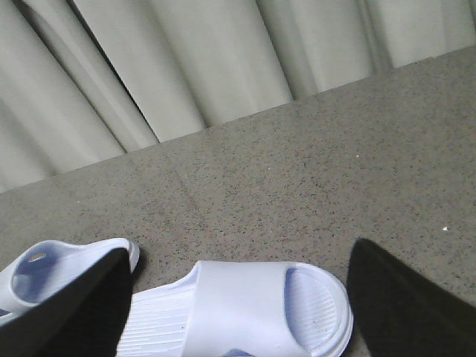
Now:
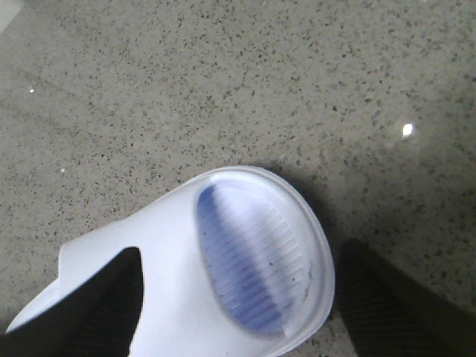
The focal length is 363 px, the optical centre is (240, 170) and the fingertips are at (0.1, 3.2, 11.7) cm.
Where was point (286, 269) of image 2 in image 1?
[323, 326]
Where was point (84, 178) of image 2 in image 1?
[202, 239]
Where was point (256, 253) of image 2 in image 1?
[307, 313]
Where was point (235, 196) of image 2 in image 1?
[305, 280]
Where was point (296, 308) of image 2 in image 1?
[322, 344]
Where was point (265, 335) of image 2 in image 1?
[302, 348]
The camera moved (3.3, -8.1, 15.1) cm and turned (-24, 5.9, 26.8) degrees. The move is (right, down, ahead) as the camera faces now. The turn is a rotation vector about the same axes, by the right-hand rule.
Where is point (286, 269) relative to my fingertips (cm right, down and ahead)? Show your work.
Match in image 1: (323, 326)
Lens distortion: small
With the camera's turn undone = (323, 326) rotated by (24, -5.9, -26.8) degrees = (304, 128)
Disparity in y = 128 - 269 = -141 px
Pixels from centre = 128 - 170 = -42 px
Depth = (focal length × move down - pixels from centre × move ahead) / disparity = (363 × (-8.1) - (-42) × 15.1) / (-141) = (-2940.3 - (-634.2)) / (-141) = -2306.1 / (-141) = 16.4 cm
Right of the camera = (x - centre x) × depth / focal length = (286 - 240) × 16.4 / 363 = 2.1 cm
Down from the camera = (y - centre y) × depth / focal length = (269 - 170) × 16.4 / 363 = 4.5 cm
From the fingertips = (right, down, depth) - fingertips = (2.1, 4.5, 16.4) - (0.1, 3.2, 11.7) = (2.0, 1.3, 4.7) cm
Is that point where the fingertips would close? no
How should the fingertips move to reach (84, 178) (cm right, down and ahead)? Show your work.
Match in image 1: (202, 239)
Lens distortion: small
With the camera's turn undone = (202, 239) rotated by (24, -5.9, -26.8) degrees = (165, 109)
Disparity in x = 165 - 84 = 81 px
Pixels from centre = 165 - 240 = -75 px
Depth = (focal length × move right - pixels from centre × move ahead) / disparity = (363 × 3.3 - (-75) × 15.1) / 81 = (1197.9 - (-1132.5)) / 81 = 2330.4 / 81 = 28.8 cm
Right of the camera = (x - centre x) × depth / focal length = (84 - 240) × 28.8 / 363 = -12.4 cm
Down from the camera = (y - centre y) × depth / focal length = (178 - 170) × 28.8 / 363 = 0.6 cm
From the fingertips = (right, down, depth) - fingertips = (-12.4, 0.6, 28.8) - (0.1, 3.2, 11.7) = (-12.5, -2.6, 17.1) cm
Is that point where the fingertips would close? no
